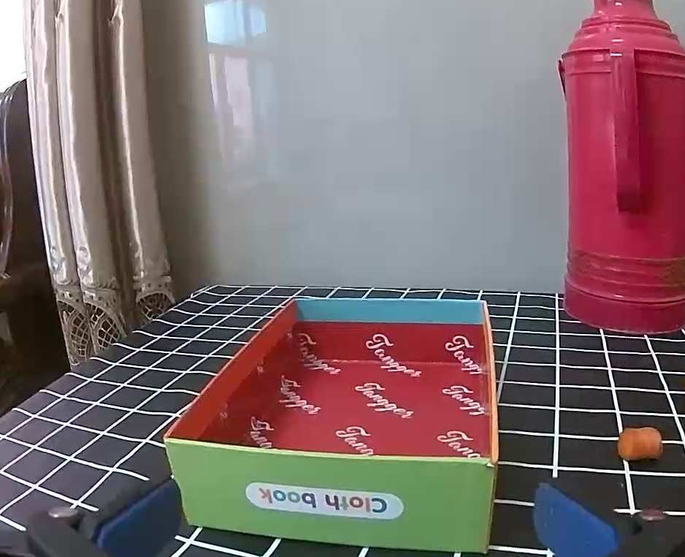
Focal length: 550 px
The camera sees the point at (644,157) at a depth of 44 centimeters.
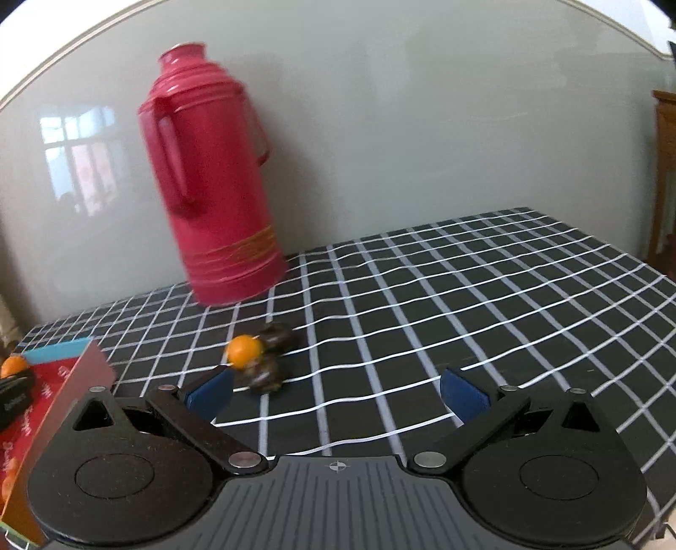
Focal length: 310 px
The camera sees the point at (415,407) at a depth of 21 centimeters.
